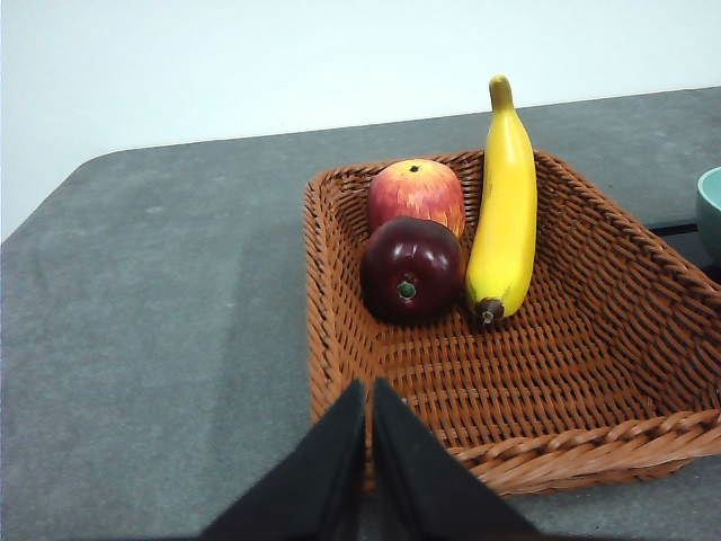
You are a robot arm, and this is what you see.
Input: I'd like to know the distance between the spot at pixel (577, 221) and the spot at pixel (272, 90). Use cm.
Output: They're about 45.7 cm apart.
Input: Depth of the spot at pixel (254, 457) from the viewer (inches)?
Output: About 10.0 in from the camera.
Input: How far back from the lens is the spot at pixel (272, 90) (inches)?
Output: Looks like 25.8 in.
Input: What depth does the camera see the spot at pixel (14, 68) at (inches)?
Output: 23.6 in, roughly.
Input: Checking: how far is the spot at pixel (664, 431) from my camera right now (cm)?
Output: The spot at pixel (664, 431) sits about 18.0 cm away.
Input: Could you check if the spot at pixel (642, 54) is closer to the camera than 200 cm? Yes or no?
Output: yes
